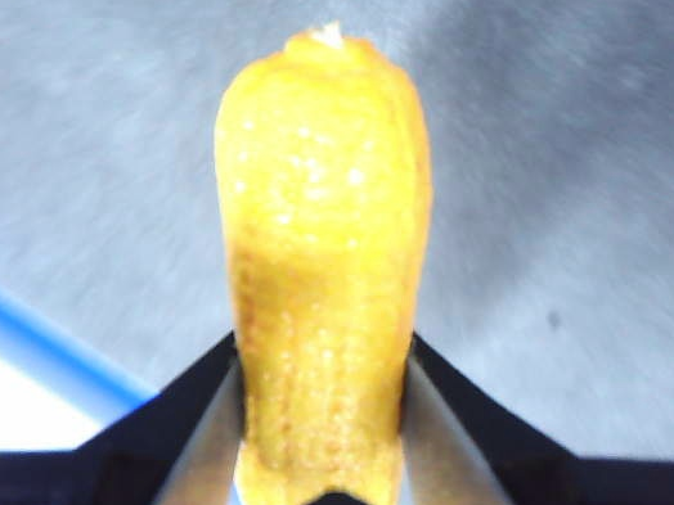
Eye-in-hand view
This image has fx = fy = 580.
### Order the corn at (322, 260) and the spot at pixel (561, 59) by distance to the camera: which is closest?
The corn at (322, 260)

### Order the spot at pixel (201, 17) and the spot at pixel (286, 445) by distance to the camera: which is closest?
The spot at pixel (286, 445)

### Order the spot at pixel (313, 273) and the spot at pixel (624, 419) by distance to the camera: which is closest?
The spot at pixel (313, 273)

